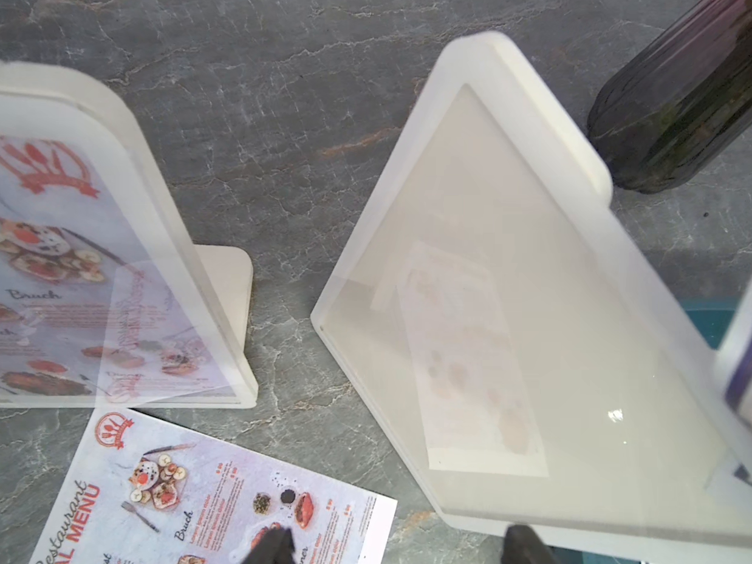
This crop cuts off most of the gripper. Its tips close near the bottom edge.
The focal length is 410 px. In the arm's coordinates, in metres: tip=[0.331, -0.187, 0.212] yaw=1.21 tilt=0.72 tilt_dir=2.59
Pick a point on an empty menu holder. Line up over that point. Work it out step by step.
Empty menu holder: pixel (514, 340)
Spot straight below the gripper: (345, 467)
Gap right in the image ≈ 0.050 m
Gap up in the image ≈ 0.054 m
Image right, in the arm's axes = (cos(yaw), sin(yaw)) = (cos(1.21), sin(1.21)) = (0.353, 0.936)
Image up, in the arm's axes = (-sin(yaw), cos(yaw)) = (-0.936, 0.353)
Move = gap right * image right + gap up * image up = 0.050 * (0.353, 0.936) + 0.054 * (-0.936, 0.353) = (-0.033, 0.066) m
Goal = tip + move = (0.331, -0.187) + (-0.033, 0.066) = (0.298, -0.121) m
Length of the move = sqrt((-0.033)^2 + 0.066^2) = 0.074 m
Already lined up (within 0.02 m)? 0.074 >= 0.02, so no
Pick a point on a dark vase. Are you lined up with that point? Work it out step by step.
Dark vase: pixel (717, 87)
Spot straight below the gripper: (345, 467)
Gap right in the image ≈ 0.238 m
Gap up in the image ≈ 0.231 m
Image right, in the arm's axes = (cos(yaw), sin(yaw)) = (cos(1.21), sin(1.21)) = (0.353, 0.936)
Image up, in the arm's axes = (-sin(yaw), cos(yaw)) = (-0.936, 0.353)
Move = gap right * image right + gap up * image up = 0.238 * (0.353, 0.936) + 0.231 * (-0.936, 0.353) = (-0.132, 0.304) m
Goal = tip + move = (0.331, -0.187) + (-0.132, 0.304) = (0.199, 0.117) m
Length of the move = sqrt((-0.132)^2 + 0.304^2) = 0.331 m
Lined up (within 0.02 m)? 0.331 >= 0.02, so no
